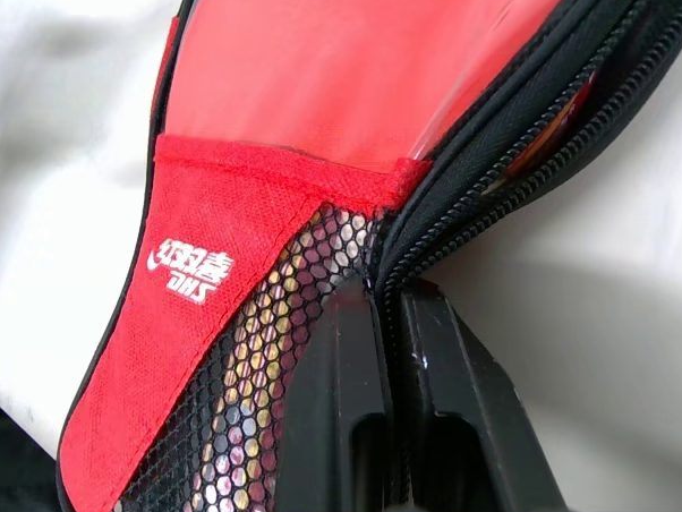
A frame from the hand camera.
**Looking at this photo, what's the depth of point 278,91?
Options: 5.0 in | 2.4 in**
5.0 in

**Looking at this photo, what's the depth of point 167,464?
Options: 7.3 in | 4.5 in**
4.5 in

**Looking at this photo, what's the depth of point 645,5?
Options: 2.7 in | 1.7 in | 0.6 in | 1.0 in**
2.7 in

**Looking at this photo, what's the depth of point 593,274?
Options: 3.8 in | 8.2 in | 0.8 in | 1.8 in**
3.8 in

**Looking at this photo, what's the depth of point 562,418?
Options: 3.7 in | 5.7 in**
3.7 in

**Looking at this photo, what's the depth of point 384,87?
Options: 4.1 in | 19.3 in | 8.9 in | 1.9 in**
4.1 in

